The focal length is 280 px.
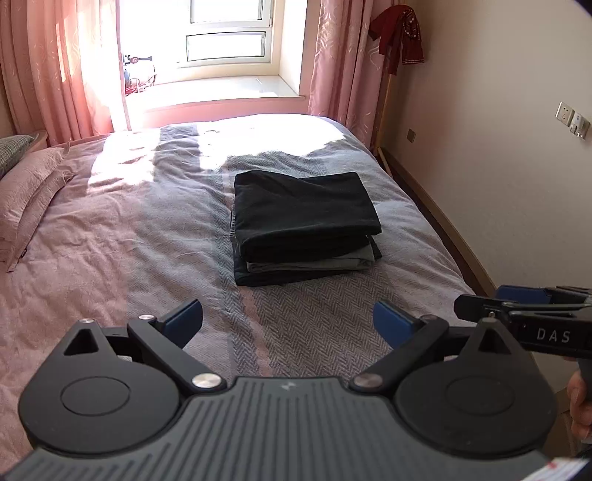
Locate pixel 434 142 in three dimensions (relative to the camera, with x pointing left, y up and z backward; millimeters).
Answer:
(-998, 660, -1611)

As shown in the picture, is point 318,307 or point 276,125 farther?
point 276,125

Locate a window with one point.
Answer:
(226, 34)

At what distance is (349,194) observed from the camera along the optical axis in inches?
24.91

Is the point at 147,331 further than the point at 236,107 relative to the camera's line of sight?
No

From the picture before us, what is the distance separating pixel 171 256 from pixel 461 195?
1.610 metres

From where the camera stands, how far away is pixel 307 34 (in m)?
1.453

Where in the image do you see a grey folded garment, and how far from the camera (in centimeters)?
(315,262), 59.8 centimeters

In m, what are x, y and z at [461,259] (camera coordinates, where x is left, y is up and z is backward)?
(-1.105, -0.123, -1.514)

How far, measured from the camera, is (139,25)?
150.4 centimetres

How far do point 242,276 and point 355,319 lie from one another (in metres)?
0.258

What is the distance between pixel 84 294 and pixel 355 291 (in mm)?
653

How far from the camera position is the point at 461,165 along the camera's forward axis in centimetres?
140.5

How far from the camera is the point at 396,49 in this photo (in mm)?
1409

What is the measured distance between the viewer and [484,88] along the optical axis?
1049 mm

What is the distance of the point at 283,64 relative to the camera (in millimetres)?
2093

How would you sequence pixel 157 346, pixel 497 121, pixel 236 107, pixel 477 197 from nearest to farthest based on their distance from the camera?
1. pixel 157 346
2. pixel 497 121
3. pixel 477 197
4. pixel 236 107

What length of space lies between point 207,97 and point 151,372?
202.5 centimetres

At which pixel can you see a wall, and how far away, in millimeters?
(499, 147), 1072 millimeters

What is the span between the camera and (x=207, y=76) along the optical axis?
2133 millimetres

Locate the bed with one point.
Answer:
[129, 229]
